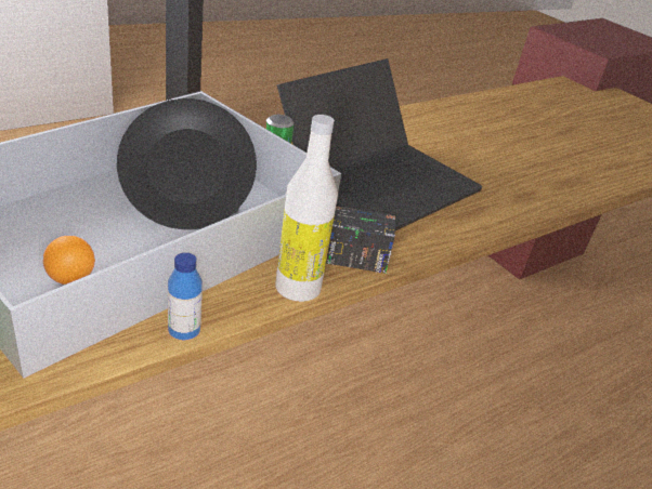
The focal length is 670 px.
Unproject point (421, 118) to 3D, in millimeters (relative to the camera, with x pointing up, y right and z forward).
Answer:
(321, 243, 1713)

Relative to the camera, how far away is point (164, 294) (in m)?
0.990

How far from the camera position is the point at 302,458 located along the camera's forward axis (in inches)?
66.92

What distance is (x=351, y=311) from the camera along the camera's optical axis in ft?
7.194

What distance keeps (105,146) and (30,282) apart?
0.357 meters

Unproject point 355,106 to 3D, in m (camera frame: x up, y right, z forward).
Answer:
(0.299, 0.064, 1.450)

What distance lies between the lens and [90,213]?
117.8 cm

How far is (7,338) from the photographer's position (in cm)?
85.2

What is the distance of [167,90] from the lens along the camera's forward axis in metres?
2.774

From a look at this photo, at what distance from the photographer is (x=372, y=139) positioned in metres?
1.480

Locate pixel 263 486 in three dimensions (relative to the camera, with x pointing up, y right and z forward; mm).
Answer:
(-592, -152, 1617)

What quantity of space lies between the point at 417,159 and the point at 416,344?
31.31 inches

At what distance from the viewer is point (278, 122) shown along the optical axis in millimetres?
1279

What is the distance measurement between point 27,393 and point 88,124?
0.555 meters

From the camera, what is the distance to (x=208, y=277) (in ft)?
3.440

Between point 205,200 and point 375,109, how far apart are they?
1.586 feet

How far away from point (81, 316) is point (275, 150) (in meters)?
0.531
